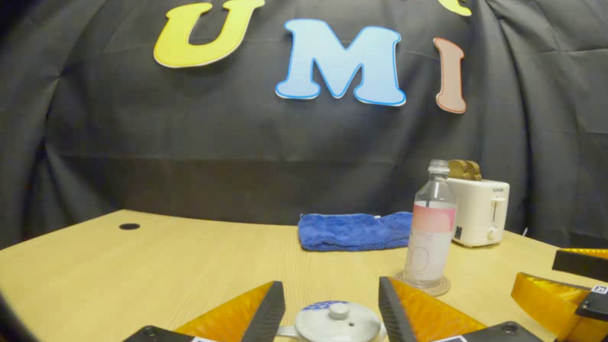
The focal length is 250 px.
Prompt: Straight-line distance, the round coaster at (425,285) to the spot at (210,234)?
A. 89.7 cm
B. 45.9 cm
C. 175.2 cm
D. 23.5 cm
Response: B

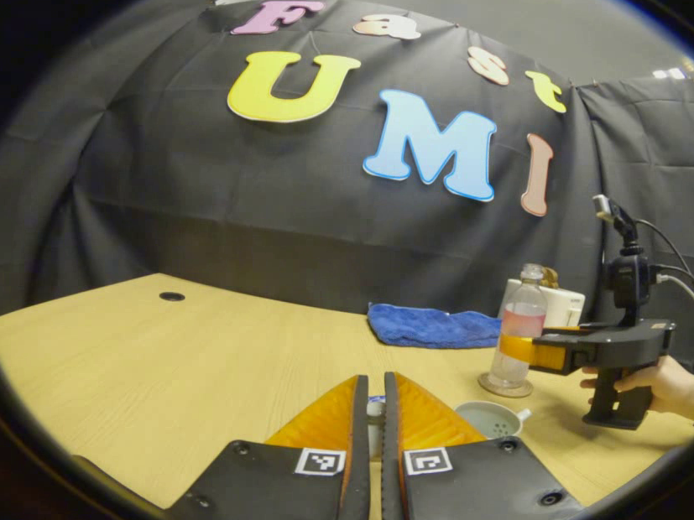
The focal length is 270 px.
Prompt: Straight-line distance, the bottle at (521,329) to the open teapot at (492,418)?
A. 16.6 cm
B. 34.7 cm
Response: A

